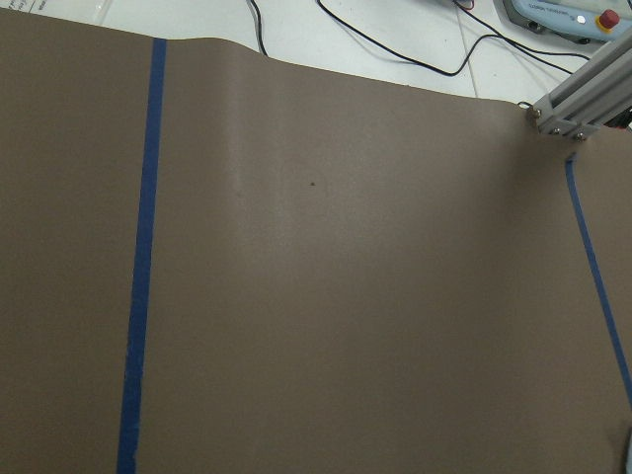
[INFO] pixel x=40, y=238 distance from viewpoint: 0.279 metres
[INFO] pixel x=479, y=353 distance from viewpoint: 0.351 metres
[INFO] pixel x=229, y=108 distance from viewpoint: 0.357 metres
[INFO] pixel x=27, y=14 distance from viewpoint: 0.331 metres
[INFO] pixel x=473, y=211 distance from viewpoint: 0.401 metres
[INFO] pixel x=160, y=362 distance from viewpoint: 0.276 metres
